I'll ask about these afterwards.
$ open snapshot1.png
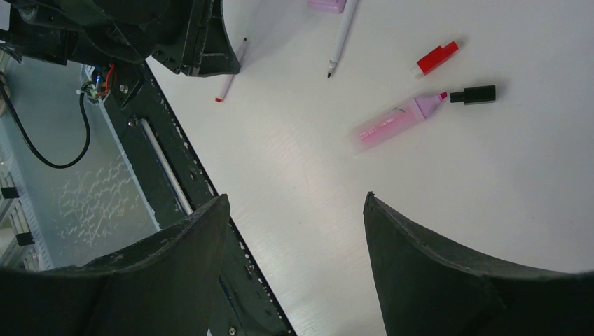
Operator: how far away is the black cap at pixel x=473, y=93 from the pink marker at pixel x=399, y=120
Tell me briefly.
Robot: Straight line: 6.3 centimetres.
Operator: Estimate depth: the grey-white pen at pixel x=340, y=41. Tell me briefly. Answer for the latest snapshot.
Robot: Approximately 30.9 centimetres.
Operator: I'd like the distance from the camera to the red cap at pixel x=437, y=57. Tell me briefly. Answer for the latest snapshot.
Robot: 26.2 centimetres, roughly.
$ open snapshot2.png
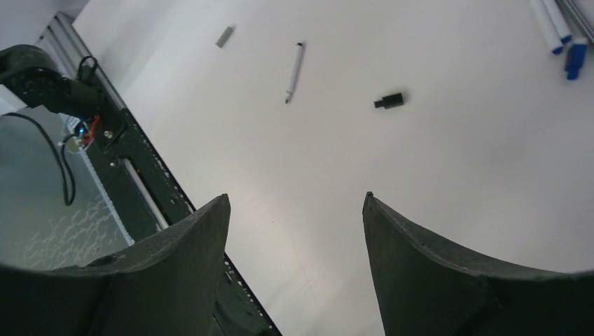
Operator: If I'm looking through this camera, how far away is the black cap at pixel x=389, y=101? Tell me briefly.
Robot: Depth: 35.7 centimetres.
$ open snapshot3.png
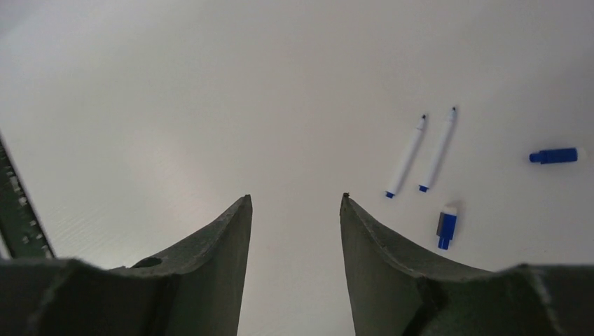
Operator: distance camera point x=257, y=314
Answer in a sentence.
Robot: The camera is 31.2 centimetres from point x=257, y=314.
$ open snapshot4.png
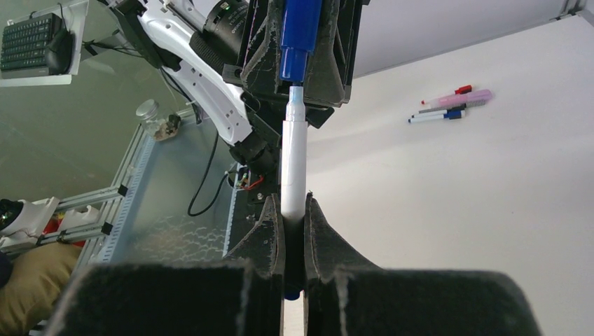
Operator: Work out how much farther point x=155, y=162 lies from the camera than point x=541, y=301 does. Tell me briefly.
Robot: Roughly 50.9 centimetres farther from the camera.
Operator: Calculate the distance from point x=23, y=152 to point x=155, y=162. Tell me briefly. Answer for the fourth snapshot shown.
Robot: Roughly 129.9 centimetres.
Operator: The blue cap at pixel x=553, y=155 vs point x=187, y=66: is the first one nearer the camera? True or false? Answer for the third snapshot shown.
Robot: True
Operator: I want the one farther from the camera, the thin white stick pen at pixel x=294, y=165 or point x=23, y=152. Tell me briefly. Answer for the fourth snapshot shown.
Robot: point x=23, y=152
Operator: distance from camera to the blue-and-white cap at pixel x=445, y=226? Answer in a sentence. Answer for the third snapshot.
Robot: Its depth is about 27.7 centimetres.
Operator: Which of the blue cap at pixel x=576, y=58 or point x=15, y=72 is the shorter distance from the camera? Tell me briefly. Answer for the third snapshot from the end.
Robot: The blue cap at pixel x=576, y=58, it seems.
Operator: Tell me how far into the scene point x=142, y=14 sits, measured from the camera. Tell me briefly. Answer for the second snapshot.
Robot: Approximately 57.3 centimetres.
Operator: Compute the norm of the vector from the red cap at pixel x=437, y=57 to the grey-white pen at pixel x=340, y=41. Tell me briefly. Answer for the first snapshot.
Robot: Looks like 9.8 centimetres.
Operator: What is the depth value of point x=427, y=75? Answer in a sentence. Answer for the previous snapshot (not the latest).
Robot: It's roughly 29.6 centimetres from the lens.
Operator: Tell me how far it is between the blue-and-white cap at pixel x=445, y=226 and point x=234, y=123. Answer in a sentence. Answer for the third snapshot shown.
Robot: My estimate is 23.3 centimetres.
